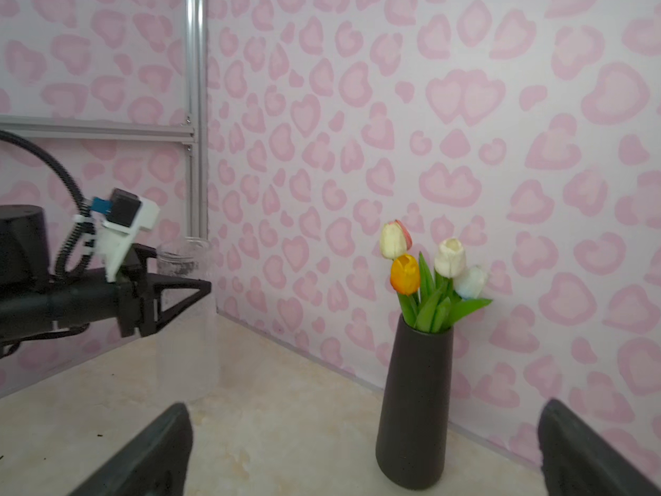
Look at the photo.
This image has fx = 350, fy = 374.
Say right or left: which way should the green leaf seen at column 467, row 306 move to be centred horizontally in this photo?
Left.
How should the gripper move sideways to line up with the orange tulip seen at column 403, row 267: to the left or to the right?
Right.
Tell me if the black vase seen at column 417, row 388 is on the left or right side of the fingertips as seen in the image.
Right.
